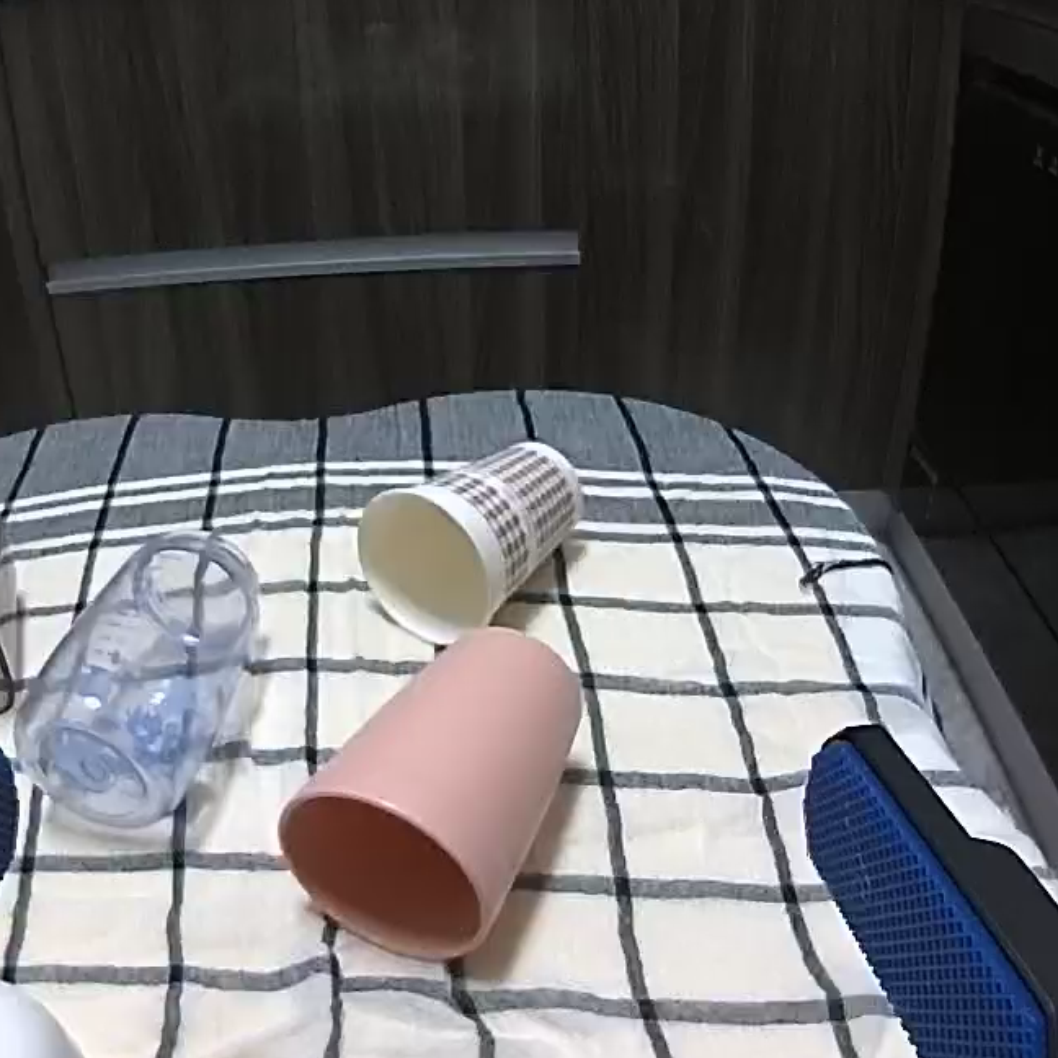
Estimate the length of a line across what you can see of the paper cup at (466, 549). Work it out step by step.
Actual size ≈ 10.7 cm
Endpoints: (369, 585), (583, 506)
Size in pixels = √((583 − 369)² + (585 − 506)²) = 228 px
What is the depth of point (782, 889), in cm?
31.4
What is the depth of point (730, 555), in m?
0.480
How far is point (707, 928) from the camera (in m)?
0.305
